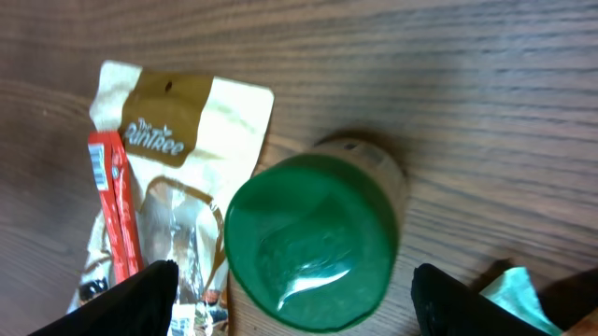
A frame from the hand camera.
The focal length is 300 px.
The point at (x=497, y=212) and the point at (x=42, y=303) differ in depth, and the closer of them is the point at (x=497, y=212).
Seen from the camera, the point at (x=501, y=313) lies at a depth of 6 centimeters.
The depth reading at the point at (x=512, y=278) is 15 centimeters.
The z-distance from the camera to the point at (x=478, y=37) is 15 centimeters.
